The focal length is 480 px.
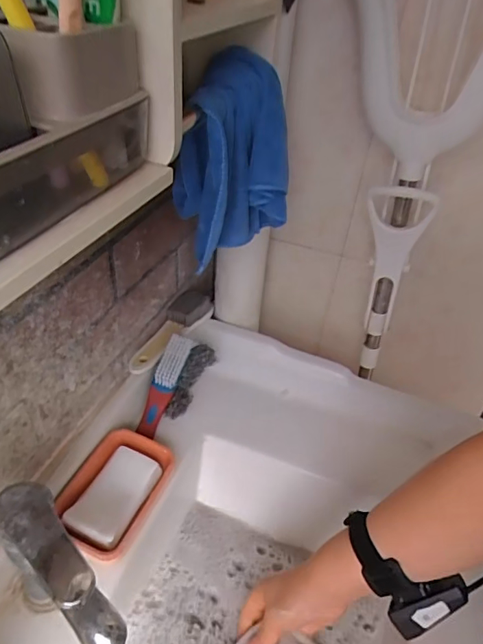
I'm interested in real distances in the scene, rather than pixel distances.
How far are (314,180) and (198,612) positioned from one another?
1.854ft

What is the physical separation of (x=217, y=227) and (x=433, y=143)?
279 millimetres

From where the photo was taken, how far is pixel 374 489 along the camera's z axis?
1.923ft

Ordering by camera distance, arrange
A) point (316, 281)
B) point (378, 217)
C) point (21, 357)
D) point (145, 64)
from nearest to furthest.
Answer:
point (145, 64), point (21, 357), point (378, 217), point (316, 281)

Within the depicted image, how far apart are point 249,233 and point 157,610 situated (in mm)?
437

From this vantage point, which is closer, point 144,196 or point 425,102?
point 144,196

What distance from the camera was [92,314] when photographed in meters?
0.524

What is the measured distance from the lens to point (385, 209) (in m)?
0.596

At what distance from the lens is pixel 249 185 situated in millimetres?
494

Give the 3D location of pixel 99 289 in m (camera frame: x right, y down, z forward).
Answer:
(-0.156, -0.036, 0.525)

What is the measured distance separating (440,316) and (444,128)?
0.305 m

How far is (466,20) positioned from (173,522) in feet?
2.182

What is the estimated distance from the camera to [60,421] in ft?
1.724

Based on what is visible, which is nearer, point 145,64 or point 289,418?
point 145,64

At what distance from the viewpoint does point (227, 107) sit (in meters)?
0.465

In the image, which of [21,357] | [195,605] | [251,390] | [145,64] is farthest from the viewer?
[251,390]

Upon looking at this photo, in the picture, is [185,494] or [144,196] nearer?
[144,196]

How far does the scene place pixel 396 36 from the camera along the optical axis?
53.1 centimetres

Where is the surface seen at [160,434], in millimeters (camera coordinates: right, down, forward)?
(-104, 146, 617)

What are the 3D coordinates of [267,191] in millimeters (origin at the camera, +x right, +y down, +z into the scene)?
(28, -137, 500)

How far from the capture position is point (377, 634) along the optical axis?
532mm

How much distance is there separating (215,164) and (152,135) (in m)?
0.107

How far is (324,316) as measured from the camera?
0.806 metres
